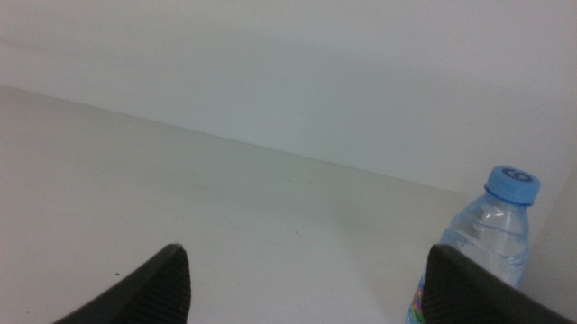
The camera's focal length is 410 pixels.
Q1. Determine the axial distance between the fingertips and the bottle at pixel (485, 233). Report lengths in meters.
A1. 0.139

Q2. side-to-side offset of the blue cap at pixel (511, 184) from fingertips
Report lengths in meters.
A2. right 0.131

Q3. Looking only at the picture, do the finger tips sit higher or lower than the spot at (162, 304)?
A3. higher

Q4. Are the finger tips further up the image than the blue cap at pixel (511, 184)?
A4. no

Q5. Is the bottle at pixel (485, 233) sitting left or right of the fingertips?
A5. right

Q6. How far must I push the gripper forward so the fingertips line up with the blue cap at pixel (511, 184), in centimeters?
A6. 13.4

